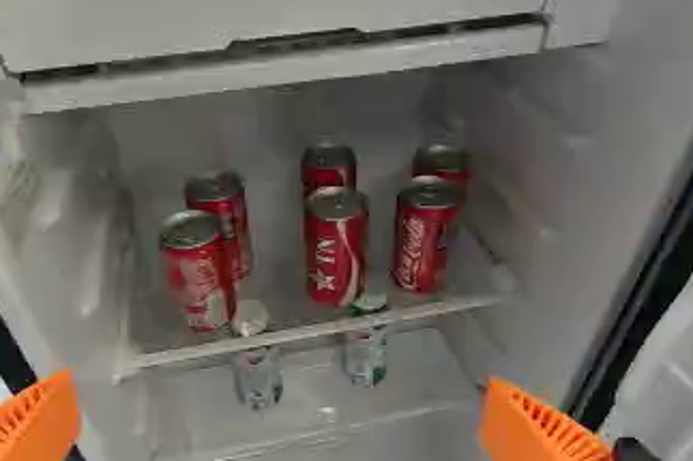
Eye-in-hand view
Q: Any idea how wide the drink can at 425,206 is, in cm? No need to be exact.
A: 5
